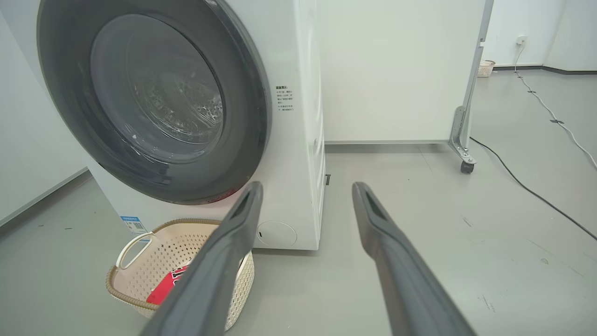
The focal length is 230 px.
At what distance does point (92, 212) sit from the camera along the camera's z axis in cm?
99.2

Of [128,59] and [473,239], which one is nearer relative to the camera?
[128,59]

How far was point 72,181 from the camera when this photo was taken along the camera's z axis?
1.310m

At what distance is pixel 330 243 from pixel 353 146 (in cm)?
70.9

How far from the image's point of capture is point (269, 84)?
41.5 cm

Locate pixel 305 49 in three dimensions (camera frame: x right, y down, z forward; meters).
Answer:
(0.013, -0.262, 0.432)

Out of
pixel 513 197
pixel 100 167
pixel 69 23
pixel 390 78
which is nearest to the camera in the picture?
pixel 69 23

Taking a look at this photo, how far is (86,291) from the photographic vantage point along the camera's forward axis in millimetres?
632

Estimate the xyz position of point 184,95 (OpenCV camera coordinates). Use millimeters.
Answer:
(-244, -195, 483)

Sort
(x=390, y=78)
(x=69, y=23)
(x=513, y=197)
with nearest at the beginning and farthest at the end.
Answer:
(x=69, y=23)
(x=513, y=197)
(x=390, y=78)

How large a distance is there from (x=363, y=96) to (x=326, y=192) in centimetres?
46.0

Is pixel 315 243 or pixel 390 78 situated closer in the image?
pixel 315 243

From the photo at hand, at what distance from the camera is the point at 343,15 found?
856 mm

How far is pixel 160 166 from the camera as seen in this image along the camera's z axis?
1.750ft

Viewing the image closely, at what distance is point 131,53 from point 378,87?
0.871 metres

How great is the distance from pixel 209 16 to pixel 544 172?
4.095 ft

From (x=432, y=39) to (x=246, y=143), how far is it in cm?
88.2

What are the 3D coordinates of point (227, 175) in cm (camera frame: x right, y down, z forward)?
(-14.9, -2.4, 47.7)

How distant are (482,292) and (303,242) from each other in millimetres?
439

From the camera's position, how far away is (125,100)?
1.685 ft

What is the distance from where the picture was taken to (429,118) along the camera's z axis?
1.001 meters

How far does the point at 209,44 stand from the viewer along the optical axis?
0.364m

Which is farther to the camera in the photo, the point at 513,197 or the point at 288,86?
the point at 513,197
